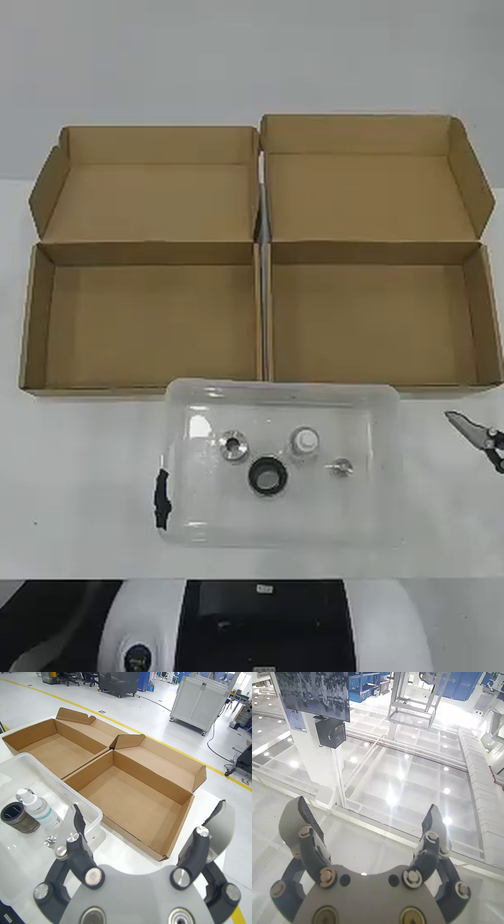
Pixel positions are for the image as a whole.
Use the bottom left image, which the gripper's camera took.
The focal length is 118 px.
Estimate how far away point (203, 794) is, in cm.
45.9
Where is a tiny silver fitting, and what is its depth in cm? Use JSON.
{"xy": [49, 841], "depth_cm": 25.7}
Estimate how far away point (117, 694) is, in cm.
315.6
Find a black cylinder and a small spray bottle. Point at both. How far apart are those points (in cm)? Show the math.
Black cylinder: at (17, 817), depth ≈ 23.1 cm
Small spray bottle: at (39, 810), depth ≈ 22.9 cm
Gap across the image ≈ 5.8 cm
Depth gap = 23.1 − 22.9 = 0.2 cm
Total distance = √(gap across the image² + depth gap²) = √(5.8² + 0.2²) = 5.8 cm
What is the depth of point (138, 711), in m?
2.568
